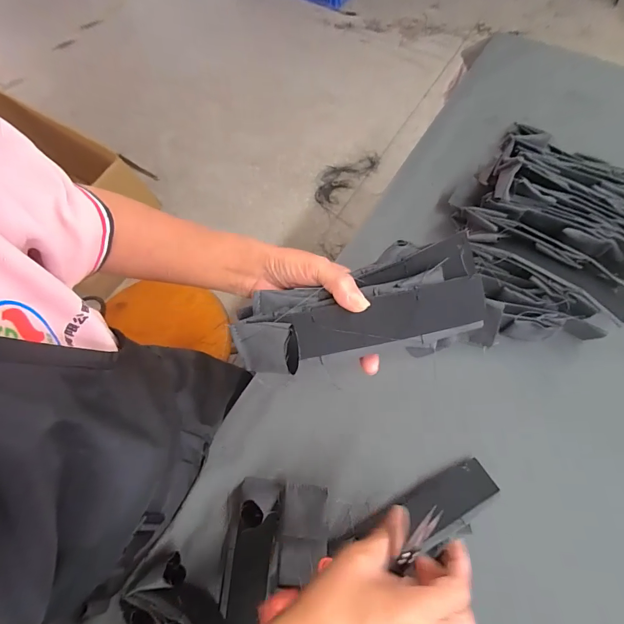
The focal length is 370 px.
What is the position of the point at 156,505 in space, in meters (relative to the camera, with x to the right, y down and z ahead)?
(-0.141, 0.176, 0.338)

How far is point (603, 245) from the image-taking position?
43.1 cm

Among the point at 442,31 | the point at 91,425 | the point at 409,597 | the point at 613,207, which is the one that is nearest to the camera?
the point at 91,425

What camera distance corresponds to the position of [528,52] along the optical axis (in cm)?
66.9

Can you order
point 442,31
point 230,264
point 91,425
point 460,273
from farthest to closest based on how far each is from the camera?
point 442,31
point 230,264
point 460,273
point 91,425

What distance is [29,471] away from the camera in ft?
0.624

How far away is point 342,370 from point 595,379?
31.1 cm

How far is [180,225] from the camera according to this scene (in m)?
0.321

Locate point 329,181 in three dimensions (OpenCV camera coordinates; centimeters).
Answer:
(7.8, -59.8, 170.5)

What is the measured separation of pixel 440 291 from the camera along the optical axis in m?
0.281

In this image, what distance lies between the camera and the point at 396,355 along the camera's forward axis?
43.2 centimetres

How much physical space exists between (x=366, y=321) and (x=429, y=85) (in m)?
2.198

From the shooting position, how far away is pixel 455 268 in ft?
0.918

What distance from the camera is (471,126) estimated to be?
0.602m

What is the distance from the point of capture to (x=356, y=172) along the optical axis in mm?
1722

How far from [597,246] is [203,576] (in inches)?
22.37

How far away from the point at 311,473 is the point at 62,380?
29.3 centimetres

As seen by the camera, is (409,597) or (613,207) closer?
(409,597)

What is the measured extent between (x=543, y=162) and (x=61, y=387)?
20.62 inches

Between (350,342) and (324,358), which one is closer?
(350,342)

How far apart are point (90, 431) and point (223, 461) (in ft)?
0.800

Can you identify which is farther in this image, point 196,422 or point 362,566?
point 196,422

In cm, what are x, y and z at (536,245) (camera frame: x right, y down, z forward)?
(26.8, -7.9, 44.6)
